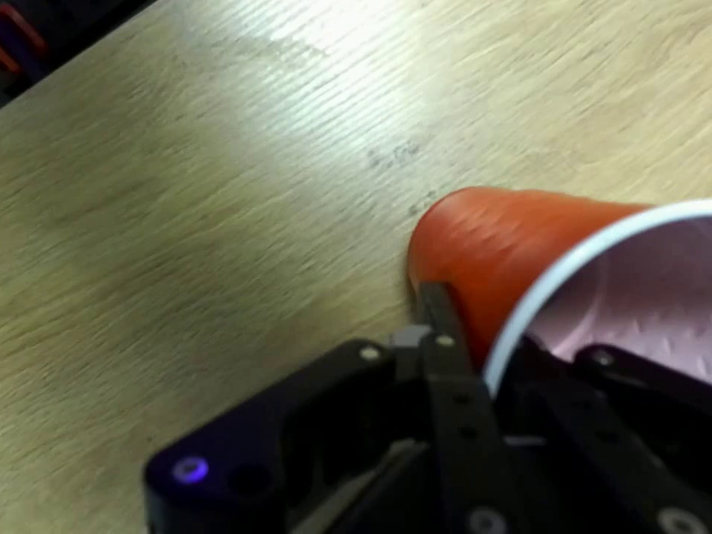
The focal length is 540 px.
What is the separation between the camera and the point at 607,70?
10.09 inches

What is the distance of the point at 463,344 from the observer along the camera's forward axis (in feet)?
0.43

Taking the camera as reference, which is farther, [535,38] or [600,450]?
[535,38]

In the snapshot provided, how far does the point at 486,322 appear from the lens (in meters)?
0.14

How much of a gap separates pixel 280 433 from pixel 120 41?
21.7 centimetres

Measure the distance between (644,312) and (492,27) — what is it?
0.479 ft

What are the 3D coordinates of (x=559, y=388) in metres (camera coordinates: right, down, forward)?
(0.038, 0.023, 0.103)

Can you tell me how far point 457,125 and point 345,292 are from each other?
0.09 metres

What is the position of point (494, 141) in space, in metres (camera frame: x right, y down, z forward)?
(0.064, -0.058, 0.255)

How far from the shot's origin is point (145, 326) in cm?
25.0

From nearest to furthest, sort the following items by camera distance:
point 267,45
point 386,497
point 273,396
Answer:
point 386,497 < point 273,396 < point 267,45

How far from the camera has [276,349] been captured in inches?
10.03

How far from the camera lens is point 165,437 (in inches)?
10.07

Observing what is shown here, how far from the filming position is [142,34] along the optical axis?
0.24 metres

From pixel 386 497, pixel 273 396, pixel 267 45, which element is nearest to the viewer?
pixel 386 497

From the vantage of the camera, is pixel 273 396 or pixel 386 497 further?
pixel 273 396

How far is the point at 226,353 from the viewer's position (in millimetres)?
254

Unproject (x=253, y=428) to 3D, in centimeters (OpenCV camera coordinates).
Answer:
(-1.8, 2.9, 9.6)

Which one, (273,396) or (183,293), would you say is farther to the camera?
(183,293)

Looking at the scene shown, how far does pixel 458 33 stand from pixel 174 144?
0.456 ft

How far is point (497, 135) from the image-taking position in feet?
0.84

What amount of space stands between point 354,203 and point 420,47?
0.08m

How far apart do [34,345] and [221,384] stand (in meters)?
0.09
